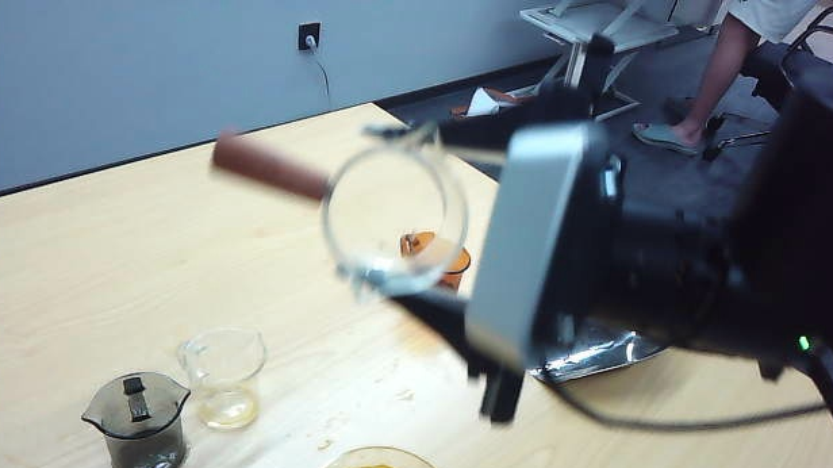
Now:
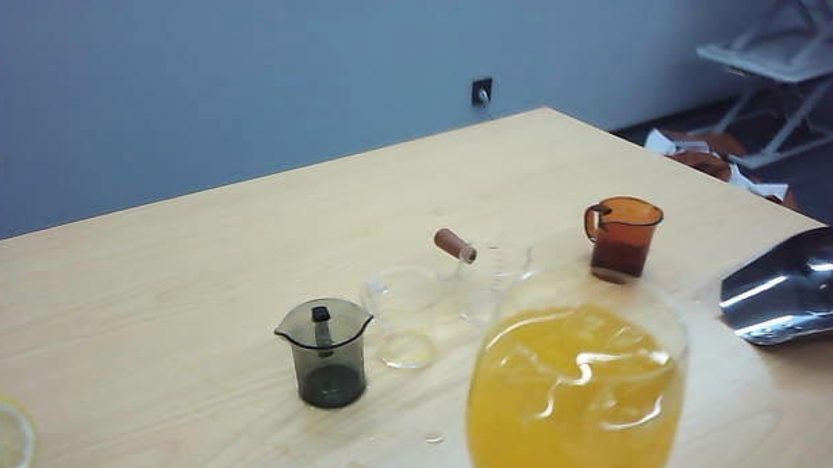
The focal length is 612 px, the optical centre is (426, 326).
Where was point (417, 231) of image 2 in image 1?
[238, 258]
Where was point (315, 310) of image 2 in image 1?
[128, 382]
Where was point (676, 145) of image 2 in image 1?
[499, 105]
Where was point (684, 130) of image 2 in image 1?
[507, 90]
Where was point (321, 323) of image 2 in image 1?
[135, 395]
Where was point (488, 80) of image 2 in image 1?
[316, 24]
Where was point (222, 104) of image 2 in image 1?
[3, 39]
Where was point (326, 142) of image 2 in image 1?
[134, 84]
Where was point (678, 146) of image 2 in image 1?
[500, 106]
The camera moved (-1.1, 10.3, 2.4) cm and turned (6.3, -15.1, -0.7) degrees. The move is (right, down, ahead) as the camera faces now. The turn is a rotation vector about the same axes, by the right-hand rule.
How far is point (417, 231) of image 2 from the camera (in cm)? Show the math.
In image 1: (238, 258)
Lens distortion: small
Corrected for the turn = (238, 258) rotated by (-6.3, 15.1, 0.7) degrees = (406, 326)
Disparity in y = 326 - 231 = 95 px
Pixels from centre = 326 - 326 = 0 px
Depth = (focal length × move down - pixels from centre × move ahead) / disparity = (612 × 10.3 - 0 × 2.4) / 95 = (6303.6 - 0) / 95 = 6303.6 / 95 = 66.4 cm
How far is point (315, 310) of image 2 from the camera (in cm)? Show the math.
In image 1: (128, 382)
Lens distortion: small
Corrected for the turn = (128, 382) rotated by (-6.3, 15.1, 0.7) degrees = (305, 441)
Disparity in y = 441 - 310 = 131 px
Pixels from centre = 441 - 326 = 115 px
Depth = (focal length × move down - pixels from centre × move ahead) / disparity = (612 × 10.3 - 115 × 2.4) / 131 = (6303.6 - 276) / 131 = 6027.6 / 131 = 46.0 cm
